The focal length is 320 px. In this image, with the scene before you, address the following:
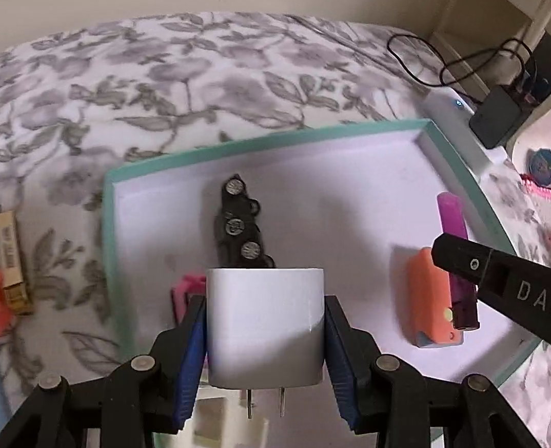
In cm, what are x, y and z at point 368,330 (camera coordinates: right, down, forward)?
(6.2, 7.0, 19.4)

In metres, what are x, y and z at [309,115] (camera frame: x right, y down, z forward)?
(0.033, -0.103, 0.286)

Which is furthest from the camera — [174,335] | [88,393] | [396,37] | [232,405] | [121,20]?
[396,37]

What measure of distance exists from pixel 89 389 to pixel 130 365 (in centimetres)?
1.5

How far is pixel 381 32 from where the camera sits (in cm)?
42.8

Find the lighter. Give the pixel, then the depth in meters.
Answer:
(452, 216), 0.162 meters

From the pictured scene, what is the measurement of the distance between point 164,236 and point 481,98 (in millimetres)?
503

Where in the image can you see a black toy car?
[237,230]

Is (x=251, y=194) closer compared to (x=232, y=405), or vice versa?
(x=232, y=405)

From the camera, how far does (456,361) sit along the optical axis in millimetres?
190

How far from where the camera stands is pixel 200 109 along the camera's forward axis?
0.269 metres

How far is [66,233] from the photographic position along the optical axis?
19.5 cm

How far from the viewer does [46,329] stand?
160 millimetres

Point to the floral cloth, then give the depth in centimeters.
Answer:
(160,76), 28.8 centimeters

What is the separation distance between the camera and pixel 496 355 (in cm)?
19.6

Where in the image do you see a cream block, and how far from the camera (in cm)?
[212,436], 13.1 cm

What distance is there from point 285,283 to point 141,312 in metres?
0.118

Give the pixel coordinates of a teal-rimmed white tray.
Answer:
(263, 140)

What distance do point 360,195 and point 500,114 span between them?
18.1 centimetres

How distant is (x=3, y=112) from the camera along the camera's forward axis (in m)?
0.240

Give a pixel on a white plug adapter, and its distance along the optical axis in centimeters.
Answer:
(266,323), 10.0 centimeters

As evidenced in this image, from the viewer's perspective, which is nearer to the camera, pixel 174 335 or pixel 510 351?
pixel 174 335

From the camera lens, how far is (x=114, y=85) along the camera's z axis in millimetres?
274
